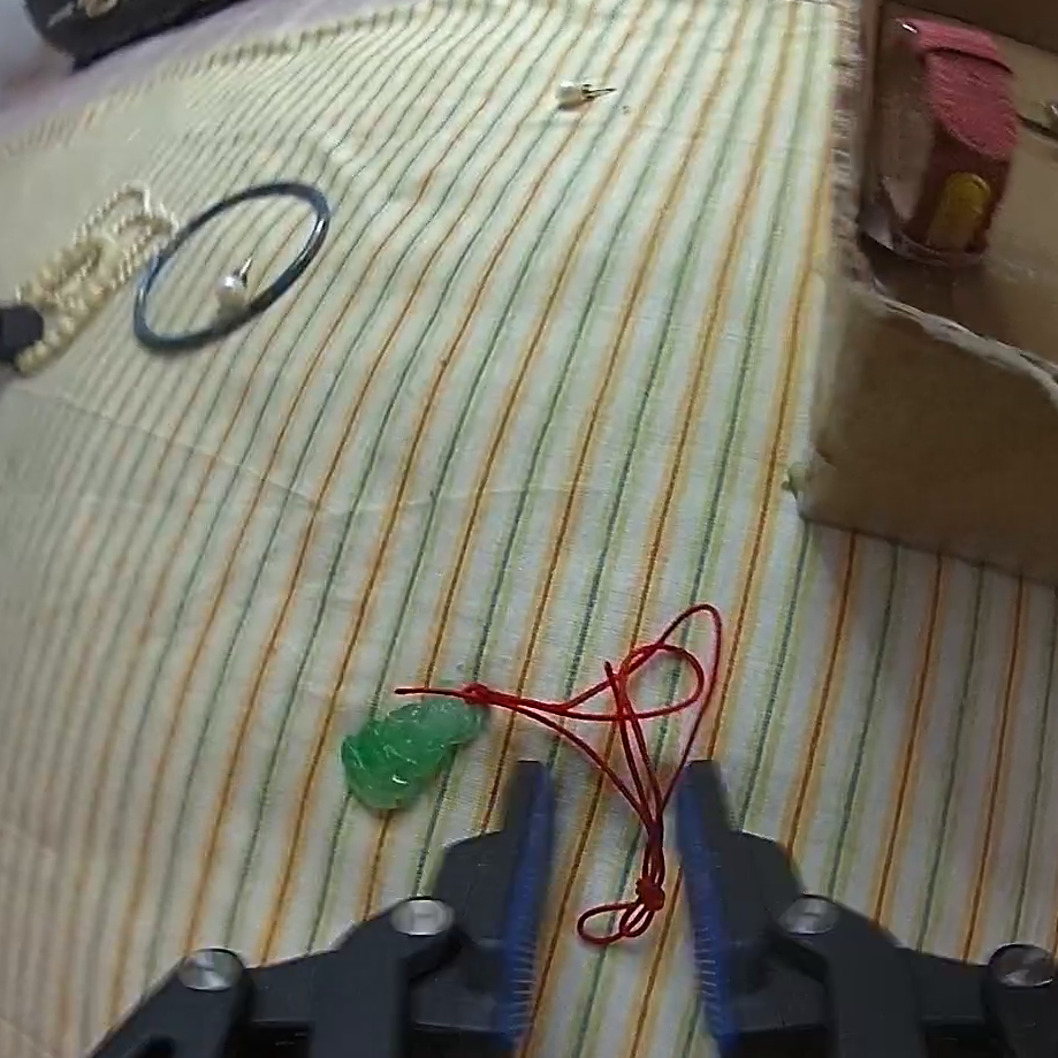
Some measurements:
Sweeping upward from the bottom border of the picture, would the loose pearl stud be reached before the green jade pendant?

No

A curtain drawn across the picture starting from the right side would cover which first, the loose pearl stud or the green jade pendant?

The loose pearl stud

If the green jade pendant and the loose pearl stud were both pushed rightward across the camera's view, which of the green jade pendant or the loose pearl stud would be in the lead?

The loose pearl stud

